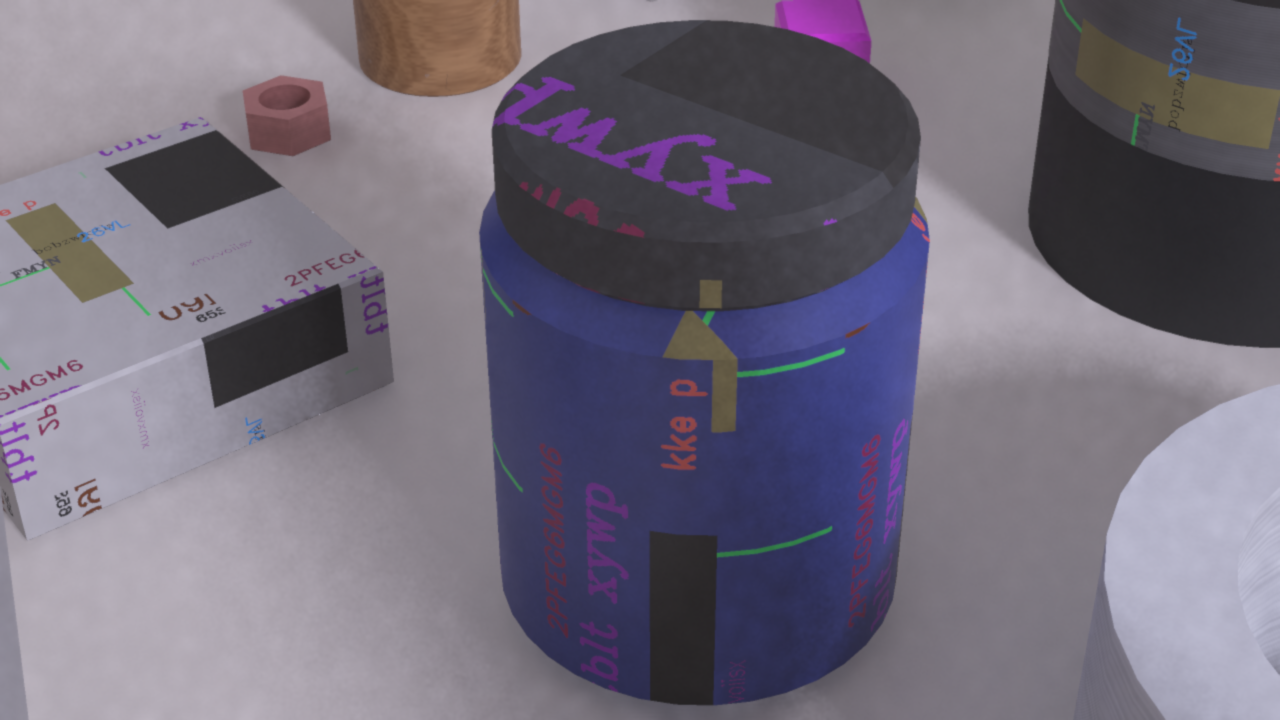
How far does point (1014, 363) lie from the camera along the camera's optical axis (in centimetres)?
40.5

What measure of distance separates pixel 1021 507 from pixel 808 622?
70 millimetres

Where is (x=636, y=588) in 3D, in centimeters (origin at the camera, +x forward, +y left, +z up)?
(30.9, 0.1, -3.6)

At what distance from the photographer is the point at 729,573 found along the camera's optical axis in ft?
1.000

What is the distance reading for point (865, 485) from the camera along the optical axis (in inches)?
12.12

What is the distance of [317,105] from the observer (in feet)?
1.546

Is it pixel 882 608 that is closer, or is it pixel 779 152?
pixel 779 152

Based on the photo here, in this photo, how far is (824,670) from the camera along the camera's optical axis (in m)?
0.326

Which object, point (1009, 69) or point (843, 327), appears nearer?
point (843, 327)

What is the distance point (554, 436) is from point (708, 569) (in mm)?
31

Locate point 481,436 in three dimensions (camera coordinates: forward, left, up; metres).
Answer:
(0.387, 0.031, -0.015)

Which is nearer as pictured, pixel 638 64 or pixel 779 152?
pixel 779 152

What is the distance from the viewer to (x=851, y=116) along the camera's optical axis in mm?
295

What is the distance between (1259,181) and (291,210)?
0.191 m

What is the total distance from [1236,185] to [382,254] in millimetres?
181

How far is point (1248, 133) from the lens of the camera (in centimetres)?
38.1

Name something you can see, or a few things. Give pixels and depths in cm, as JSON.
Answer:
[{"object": "jar", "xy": [702, 355], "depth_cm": 28.0}]

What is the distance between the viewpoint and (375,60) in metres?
0.495
